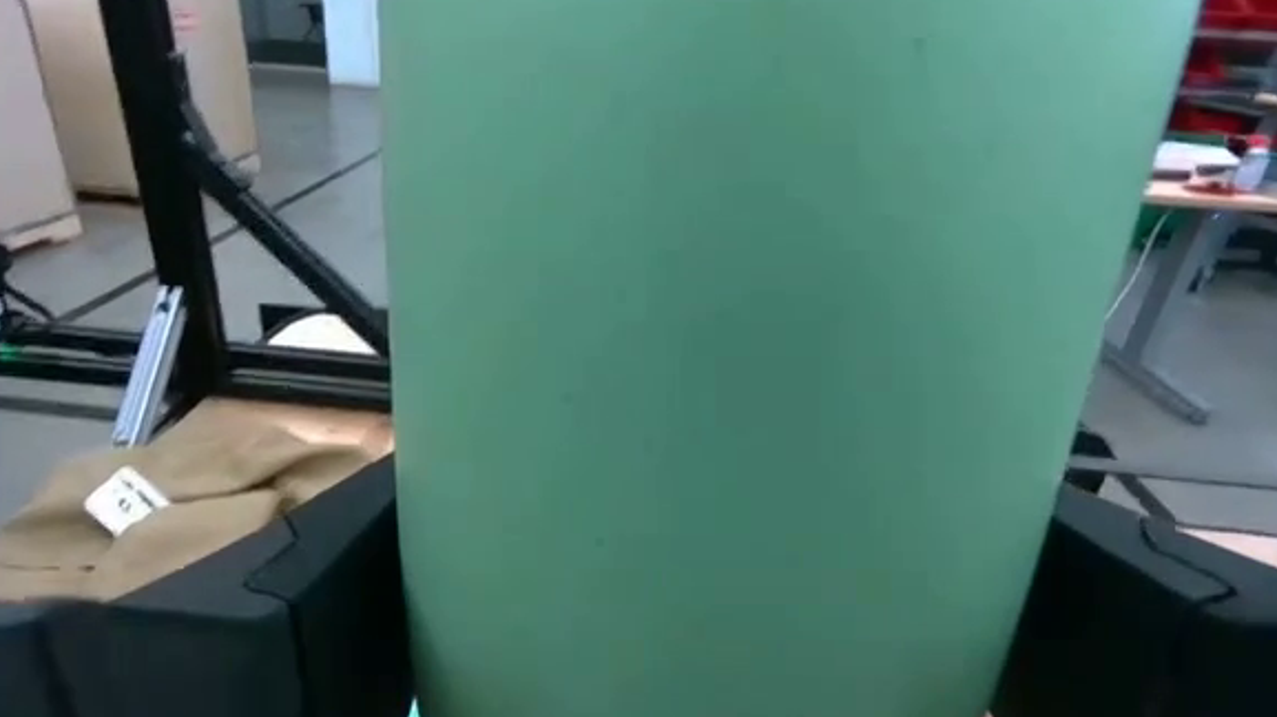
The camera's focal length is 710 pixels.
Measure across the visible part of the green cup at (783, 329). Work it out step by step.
Actual size: about 6.2 cm
Endpoints: (392, 329), (1101, 329)
Size in pixels = 1101 - 392 = 709 px
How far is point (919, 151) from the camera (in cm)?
4.7
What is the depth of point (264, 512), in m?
0.465
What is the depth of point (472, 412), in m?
0.060
